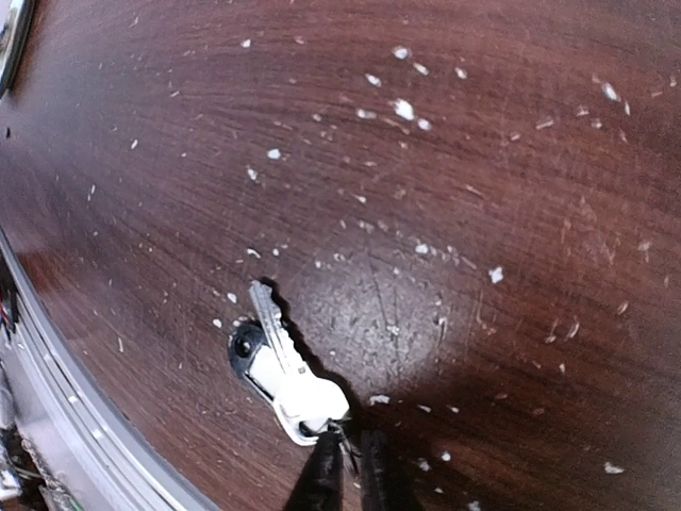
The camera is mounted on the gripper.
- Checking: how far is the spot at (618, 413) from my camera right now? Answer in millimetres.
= 64
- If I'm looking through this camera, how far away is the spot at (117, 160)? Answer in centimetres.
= 14.4
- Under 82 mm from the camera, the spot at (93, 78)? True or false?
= False
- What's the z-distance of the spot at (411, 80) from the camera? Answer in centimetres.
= 8.0
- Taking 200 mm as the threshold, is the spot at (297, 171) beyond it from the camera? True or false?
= False
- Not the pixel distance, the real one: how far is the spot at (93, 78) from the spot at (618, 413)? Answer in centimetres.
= 27.0
